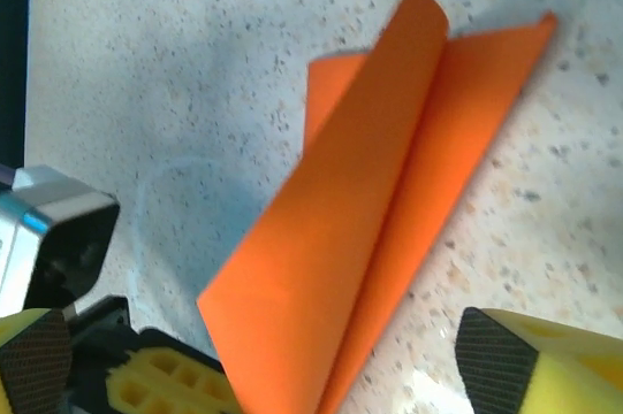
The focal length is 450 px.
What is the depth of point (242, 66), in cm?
21.0
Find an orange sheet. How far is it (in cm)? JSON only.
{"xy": [404, 119], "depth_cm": 11.8}
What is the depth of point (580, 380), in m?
0.061
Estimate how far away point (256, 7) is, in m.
0.201
